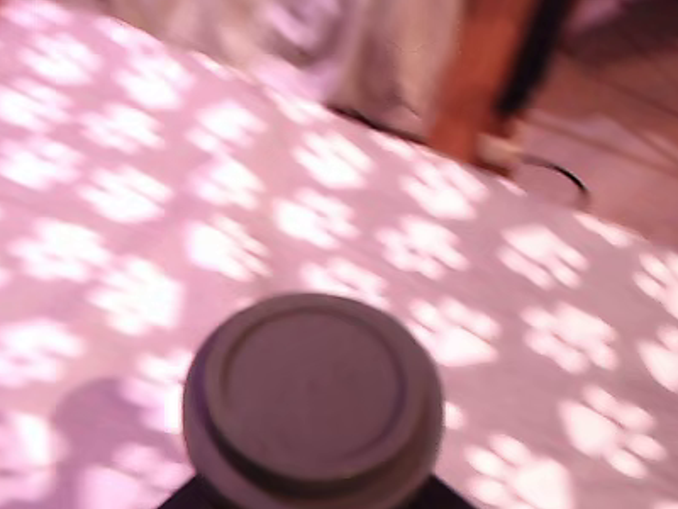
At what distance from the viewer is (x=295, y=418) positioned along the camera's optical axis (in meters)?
0.093

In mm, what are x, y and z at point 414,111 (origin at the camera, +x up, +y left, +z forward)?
(91, -48, 503)

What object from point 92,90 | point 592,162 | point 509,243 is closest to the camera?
point 509,243

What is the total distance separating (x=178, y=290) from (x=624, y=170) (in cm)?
146.7

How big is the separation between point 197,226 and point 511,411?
0.138m

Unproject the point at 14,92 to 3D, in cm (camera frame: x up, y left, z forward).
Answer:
(7.8, 15.6, 36.5)

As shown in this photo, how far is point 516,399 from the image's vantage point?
0.894 ft

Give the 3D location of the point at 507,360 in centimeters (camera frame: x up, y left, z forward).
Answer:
(-3.9, -6.2, 28.4)

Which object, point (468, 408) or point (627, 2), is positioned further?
point (627, 2)

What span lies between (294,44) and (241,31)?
48 millimetres

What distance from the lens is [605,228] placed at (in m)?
0.341

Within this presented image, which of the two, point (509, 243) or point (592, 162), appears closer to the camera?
point (509, 243)

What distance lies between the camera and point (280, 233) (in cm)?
31.9

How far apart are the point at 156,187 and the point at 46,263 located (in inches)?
2.39

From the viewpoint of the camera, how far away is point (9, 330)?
268mm

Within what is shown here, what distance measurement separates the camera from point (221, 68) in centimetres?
38.7

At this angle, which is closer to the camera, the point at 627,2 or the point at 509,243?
the point at 509,243

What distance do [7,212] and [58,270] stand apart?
40 mm

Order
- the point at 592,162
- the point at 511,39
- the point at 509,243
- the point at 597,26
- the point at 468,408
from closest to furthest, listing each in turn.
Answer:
the point at 468,408
the point at 509,243
the point at 511,39
the point at 592,162
the point at 597,26

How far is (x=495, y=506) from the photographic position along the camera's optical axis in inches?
9.55

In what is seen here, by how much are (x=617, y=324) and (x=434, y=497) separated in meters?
0.218

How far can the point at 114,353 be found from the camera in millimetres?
265

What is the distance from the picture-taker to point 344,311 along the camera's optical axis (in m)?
0.107
